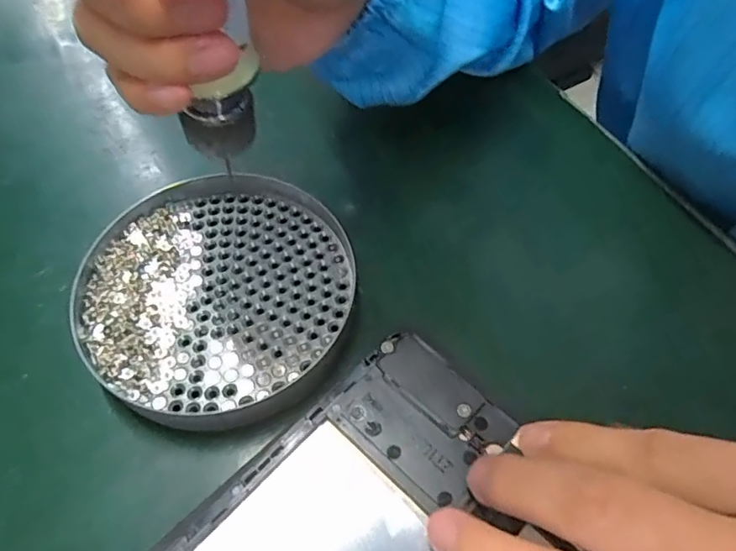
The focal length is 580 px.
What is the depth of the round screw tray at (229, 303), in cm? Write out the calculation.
Opposite edges: (70, 301), (354, 301)
Real size ≈ 12.3 cm
Size in pixels = 354 - 70 = 284 px
Depth = focal length * real size / size in pixels = 580 * 12.3 / 284 = 25.1 cm
